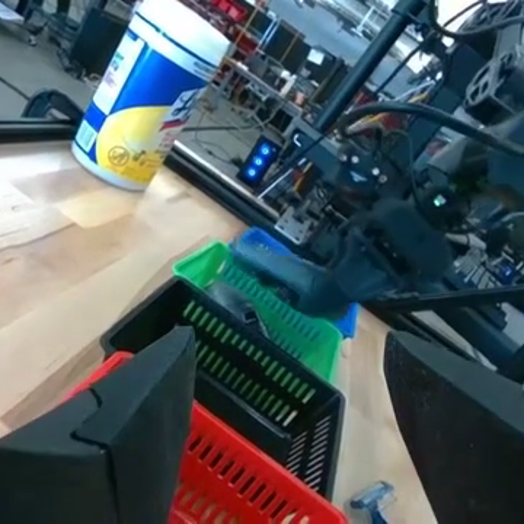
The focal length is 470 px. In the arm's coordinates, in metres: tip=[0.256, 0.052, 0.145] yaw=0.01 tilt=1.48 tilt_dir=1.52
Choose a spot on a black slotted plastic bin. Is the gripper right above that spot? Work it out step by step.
Black slotted plastic bin: pixel (268, 398)
Going straight down, the gripper lands: below the picture
Error right in the picture ≈ 0.113 m
Error up in the picture ≈ 0.205 m
Picture right, in the arm's axes = (cos(yaw), sin(yaw)) = (cos(0.01), sin(0.01)) = (1.000, 0.010)
Picture up, in the arm's axes = (-sin(yaw), cos(yaw)) = (-0.010, 1.000)
Move = error right · picture right + error up · picture up = 0.113 · (1.000, 0.010) + 0.205 · (-0.010, 1.000) = (0.111, 0.206) m
Target = tip + move = (0.256, 0.052) + (0.111, 0.206) = (0.367, 0.258) m
Length of the move = √(0.111² + 0.206²) = 0.234 m
Lined up (within 0.02 m)? 0.234 ≥ 0.02, so no
